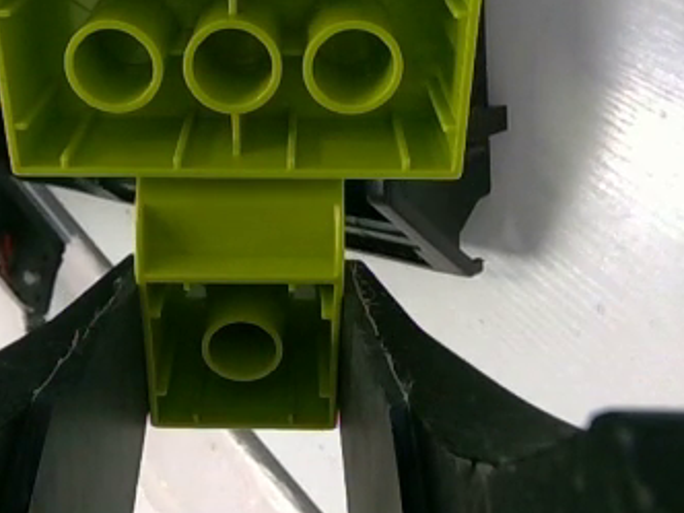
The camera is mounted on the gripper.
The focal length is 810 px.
- i need the depth for the surface at (95, 355)
[inches] Tell me briefly.
- I'd estimate 3.9 inches.
- Is the surface at (491, 408) in front of the surface at (134, 60), as seen from the camera?
- Yes.
- What depth does the camera see the end lime brick located at (240, 318) at in inches? Tell me briefly.
- 5.3 inches or so.
- Quick one: depth of the surface at (427, 99) in inches? Tell me briefly.
- I'd say 5.0 inches.
